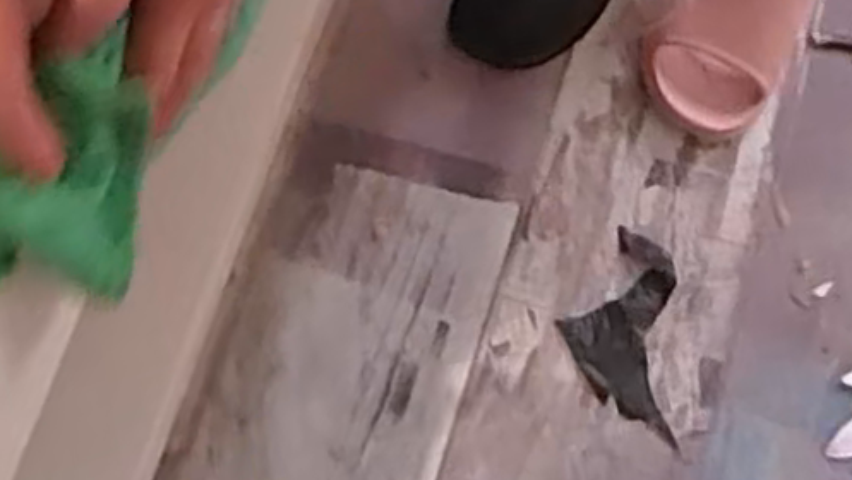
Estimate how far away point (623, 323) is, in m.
0.800
